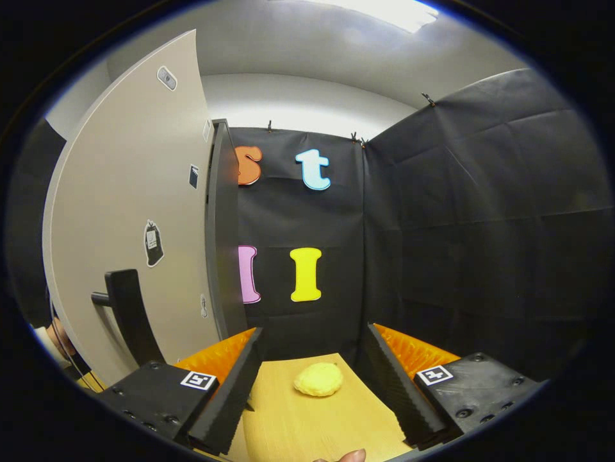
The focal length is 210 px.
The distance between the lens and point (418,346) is 88 mm.
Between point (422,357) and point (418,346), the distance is 12 mm.
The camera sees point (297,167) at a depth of 879 mm.
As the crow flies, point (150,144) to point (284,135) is 861 mm.
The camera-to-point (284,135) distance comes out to 881 mm.
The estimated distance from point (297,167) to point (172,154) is 736 mm.
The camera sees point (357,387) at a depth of 470 mm.
